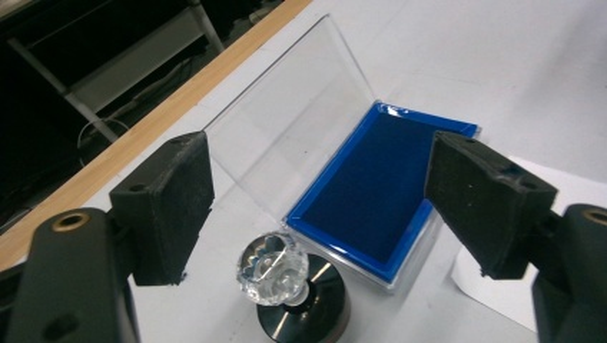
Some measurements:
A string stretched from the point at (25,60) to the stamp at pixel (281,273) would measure 1.61 m.
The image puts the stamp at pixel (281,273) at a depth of 0.14 m.
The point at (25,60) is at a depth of 1.22 m.
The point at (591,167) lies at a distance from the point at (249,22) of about 2.25 m.
